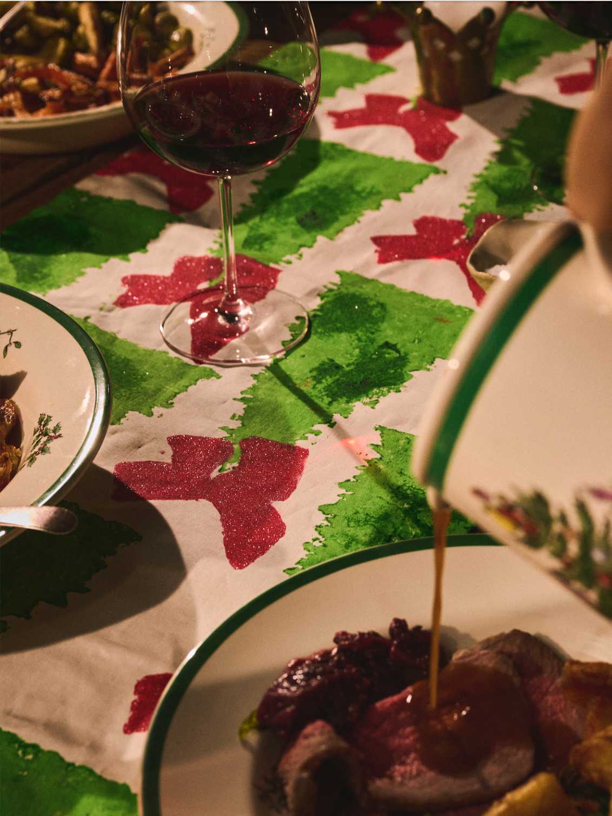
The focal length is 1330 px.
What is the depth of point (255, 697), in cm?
48.9
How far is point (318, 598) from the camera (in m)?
0.516
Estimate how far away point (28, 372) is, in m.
0.603
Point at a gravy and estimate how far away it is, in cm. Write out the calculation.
Location: (437, 594)
Endpoints: (432, 708), (439, 496)
Size in the image = √((439 - 432)² + (708 - 496)²) = 212 px
Real size ≈ 7.5 cm
Distance from the camera = focal length × real size / size in the image = 1330 × 7.5 / 212 = 47.1 cm
